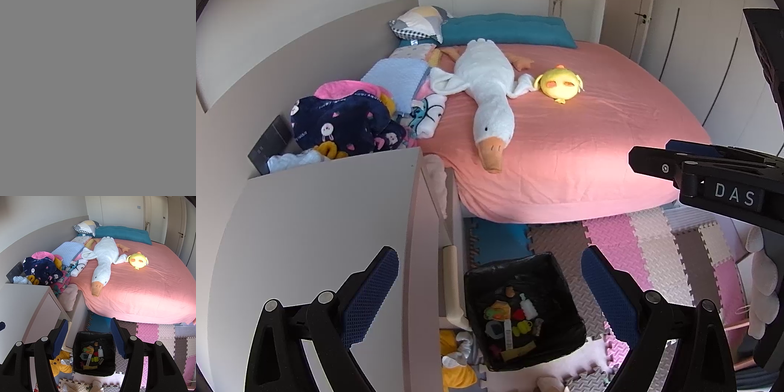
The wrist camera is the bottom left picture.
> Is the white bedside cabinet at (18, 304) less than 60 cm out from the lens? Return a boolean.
True
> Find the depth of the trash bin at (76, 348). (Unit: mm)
Roughly 668 mm from the viewpoint.
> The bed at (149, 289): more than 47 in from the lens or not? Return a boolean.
False
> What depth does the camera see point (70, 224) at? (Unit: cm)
About 118.1 cm.
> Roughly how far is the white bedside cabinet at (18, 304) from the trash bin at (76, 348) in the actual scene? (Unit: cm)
Around 59.0 cm.
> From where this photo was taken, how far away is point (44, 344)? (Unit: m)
Roughly 0.066 m.
